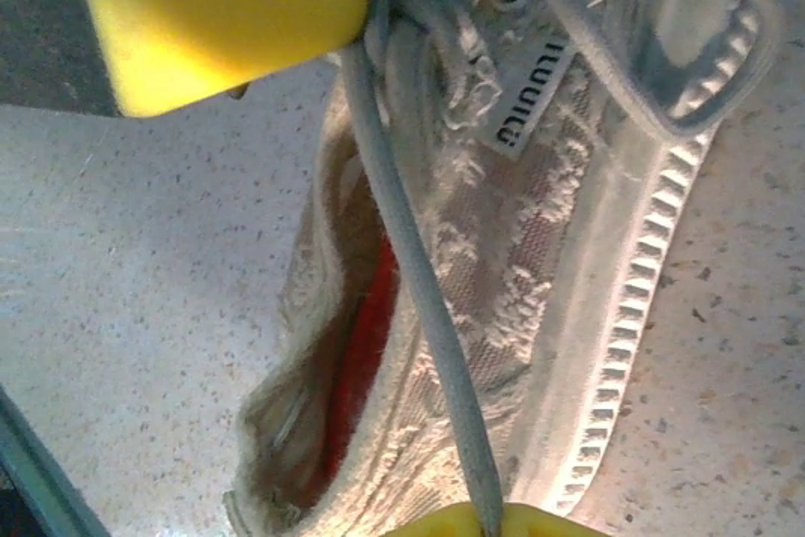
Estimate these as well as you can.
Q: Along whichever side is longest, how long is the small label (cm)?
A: 2.5
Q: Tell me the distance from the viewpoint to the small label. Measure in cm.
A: 10.9
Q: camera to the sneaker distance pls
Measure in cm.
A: 11.4
